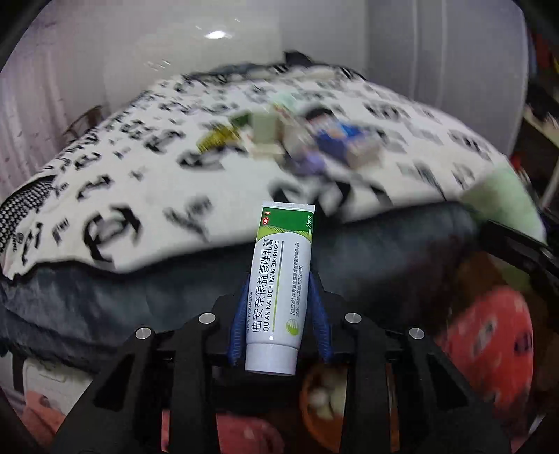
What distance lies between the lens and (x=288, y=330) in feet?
0.276

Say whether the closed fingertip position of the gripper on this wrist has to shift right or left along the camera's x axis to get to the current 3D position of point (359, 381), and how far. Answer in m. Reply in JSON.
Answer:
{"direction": "right", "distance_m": 0.023}

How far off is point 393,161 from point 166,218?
0.287m

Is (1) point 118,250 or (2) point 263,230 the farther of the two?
(1) point 118,250

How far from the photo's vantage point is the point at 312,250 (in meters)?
0.184

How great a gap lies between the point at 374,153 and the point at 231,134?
235 mm

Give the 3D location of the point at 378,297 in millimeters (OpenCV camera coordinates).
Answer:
(107, 77, 211)

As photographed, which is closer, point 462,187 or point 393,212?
point 393,212

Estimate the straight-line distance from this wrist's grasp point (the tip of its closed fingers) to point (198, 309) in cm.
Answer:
8.2

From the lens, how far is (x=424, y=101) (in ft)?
4.708

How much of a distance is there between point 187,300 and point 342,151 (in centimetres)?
23.7

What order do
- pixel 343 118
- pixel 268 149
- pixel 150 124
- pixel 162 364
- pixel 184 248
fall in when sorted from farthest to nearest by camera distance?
pixel 150 124 > pixel 343 118 > pixel 268 149 > pixel 184 248 > pixel 162 364

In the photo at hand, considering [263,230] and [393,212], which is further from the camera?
[393,212]

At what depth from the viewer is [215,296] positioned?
0.165 m

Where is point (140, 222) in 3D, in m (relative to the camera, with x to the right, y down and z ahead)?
(-0.166, -0.005, 0.216)

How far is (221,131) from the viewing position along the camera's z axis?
0.334 metres

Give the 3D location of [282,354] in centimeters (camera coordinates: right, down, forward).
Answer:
(0.0, 5.3, 7.8)

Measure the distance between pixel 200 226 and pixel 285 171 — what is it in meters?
0.119

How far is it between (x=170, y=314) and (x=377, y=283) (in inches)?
7.64

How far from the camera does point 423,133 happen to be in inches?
12.69

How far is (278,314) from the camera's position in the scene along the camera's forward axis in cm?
8.8

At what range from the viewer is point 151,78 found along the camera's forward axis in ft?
4.424

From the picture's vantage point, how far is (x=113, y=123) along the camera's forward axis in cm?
60.3

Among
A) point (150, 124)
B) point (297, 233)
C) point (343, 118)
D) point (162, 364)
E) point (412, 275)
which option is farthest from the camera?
point (150, 124)

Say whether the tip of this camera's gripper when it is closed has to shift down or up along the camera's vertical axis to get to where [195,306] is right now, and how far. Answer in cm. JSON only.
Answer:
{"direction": "down", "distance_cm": 3.2}

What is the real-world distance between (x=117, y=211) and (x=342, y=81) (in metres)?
0.794

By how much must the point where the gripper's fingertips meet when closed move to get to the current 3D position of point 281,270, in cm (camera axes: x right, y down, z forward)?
(0.0, -1.3, -2.4)
